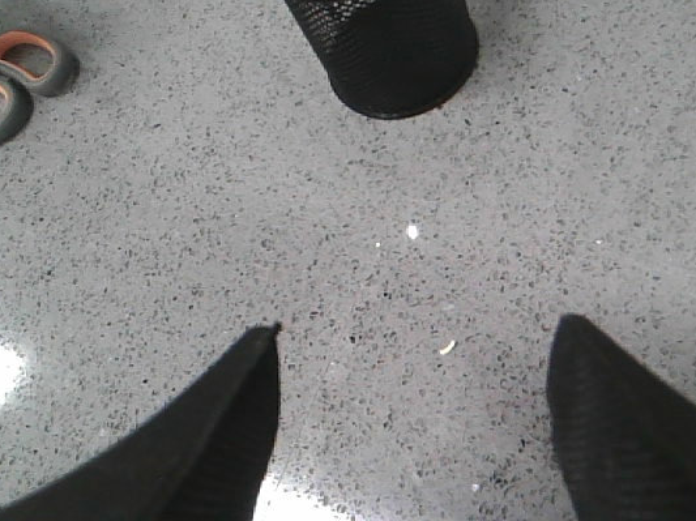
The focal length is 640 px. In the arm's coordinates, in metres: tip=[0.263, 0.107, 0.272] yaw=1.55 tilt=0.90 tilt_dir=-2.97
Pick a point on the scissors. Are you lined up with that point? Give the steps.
Scissors: pixel (16, 82)
Going straight down, the gripper lands at: (517, 466)
Gap right in the image ≈ -0.275 m
Gap up in the image ≈ 0.226 m
Image right, in the arm's axes = (cos(yaw), sin(yaw)) = (cos(1.55), sin(1.55)) = (0.021, 1.000)
Image up, in the arm's axes = (-sin(yaw), cos(yaw)) = (-1.000, 0.021)
Move = gap right × image right + gap up × image up = -0.275 × (0.021, 1.000) + 0.226 × (-1.000, 0.021) = (-0.232, -0.270) m
Goal = tip + move = (0.263, 0.107) + (-0.232, -0.270) = (0.031, -0.163) m
Distance to move = √((-0.232)² + (-0.270)²) = 0.356 m
Lined up (within 0.02 m)? 0.356 ≥ 0.02, so no
